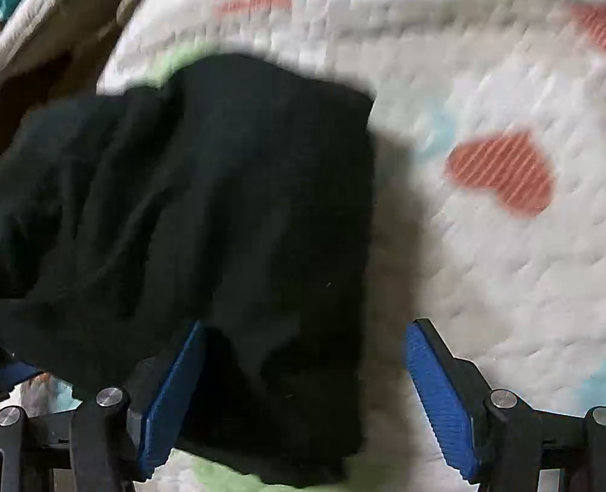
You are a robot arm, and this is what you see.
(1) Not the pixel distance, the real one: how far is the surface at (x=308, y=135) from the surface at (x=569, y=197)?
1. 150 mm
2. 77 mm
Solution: 1
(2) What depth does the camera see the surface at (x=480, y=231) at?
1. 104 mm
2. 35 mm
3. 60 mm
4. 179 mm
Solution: 4
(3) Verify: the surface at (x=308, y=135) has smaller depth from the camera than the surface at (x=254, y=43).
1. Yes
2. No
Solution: 1
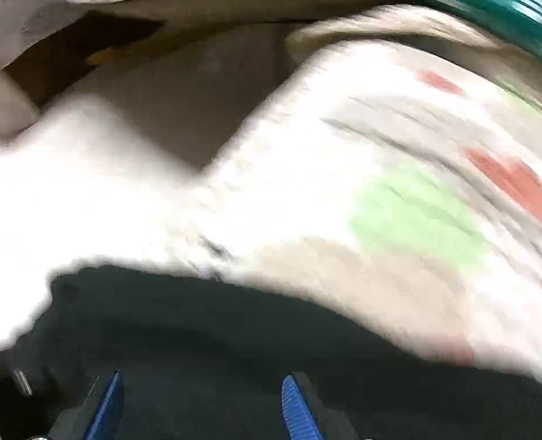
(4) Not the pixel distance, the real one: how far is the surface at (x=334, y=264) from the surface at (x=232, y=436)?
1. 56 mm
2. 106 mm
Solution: 2
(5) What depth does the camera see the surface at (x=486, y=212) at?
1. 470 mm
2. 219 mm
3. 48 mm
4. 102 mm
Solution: 2
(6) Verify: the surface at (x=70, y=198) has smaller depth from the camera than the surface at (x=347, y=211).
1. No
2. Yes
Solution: 1
